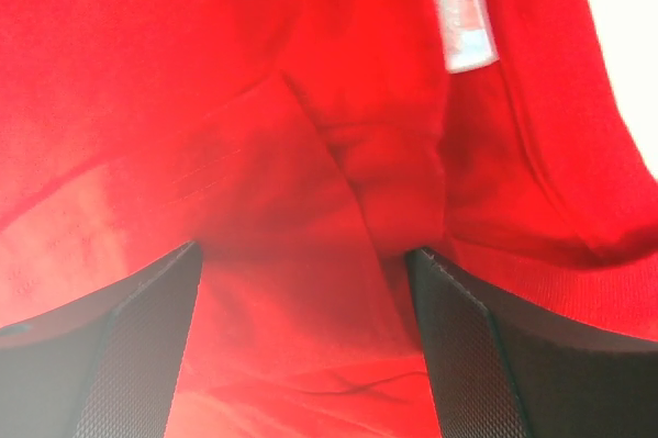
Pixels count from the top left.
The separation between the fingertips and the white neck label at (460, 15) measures 9 centimeters.
